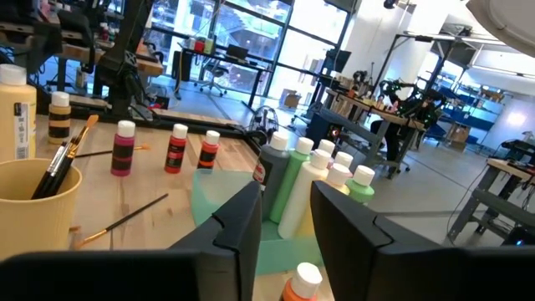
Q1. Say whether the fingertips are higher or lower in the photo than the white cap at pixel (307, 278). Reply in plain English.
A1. In the photo, the fingertips appear higher than the white cap at pixel (307, 278).

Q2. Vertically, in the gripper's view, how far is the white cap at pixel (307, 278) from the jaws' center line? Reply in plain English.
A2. Target offset 15.4 cm down.

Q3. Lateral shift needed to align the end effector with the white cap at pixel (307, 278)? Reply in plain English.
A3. About 2.9 cm to the right.

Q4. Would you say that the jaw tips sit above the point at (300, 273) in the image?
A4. Yes.

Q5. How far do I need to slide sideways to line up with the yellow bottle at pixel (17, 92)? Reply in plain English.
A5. Maybe 33.7 cm to the left.

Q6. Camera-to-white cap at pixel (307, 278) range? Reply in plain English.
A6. Depth: 26.1 cm.

